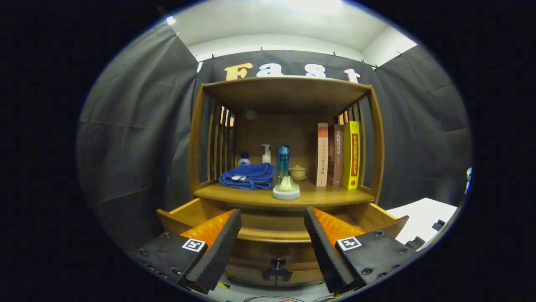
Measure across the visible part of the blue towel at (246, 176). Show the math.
Actual size ≈ 20.7 cm
Edge pixels: (219, 178), (273, 175)
Apparent size = √((273 - 219)² + (178 - 175)²) = 54 px
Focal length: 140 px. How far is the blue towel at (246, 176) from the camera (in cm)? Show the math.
Distance = focal length × actual size / apparent size = 140 × 20.7 / 54 = 53.7 cm
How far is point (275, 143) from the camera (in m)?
0.725
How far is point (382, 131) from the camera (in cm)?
30.2
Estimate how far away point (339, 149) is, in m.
0.512
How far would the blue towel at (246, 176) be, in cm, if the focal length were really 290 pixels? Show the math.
Distance = focal length × actual size / apparent size = 290 × 20.7 / 54 = 111.2 cm
